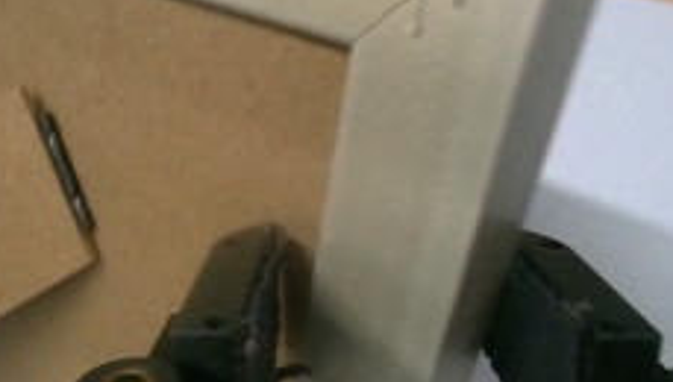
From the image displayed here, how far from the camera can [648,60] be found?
27.3 cm

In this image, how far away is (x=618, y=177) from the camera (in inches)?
9.49

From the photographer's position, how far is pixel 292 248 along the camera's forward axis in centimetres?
9.9

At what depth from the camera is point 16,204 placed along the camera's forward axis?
0.523ft

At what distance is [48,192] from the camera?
15.6 centimetres

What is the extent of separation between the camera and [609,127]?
257 millimetres
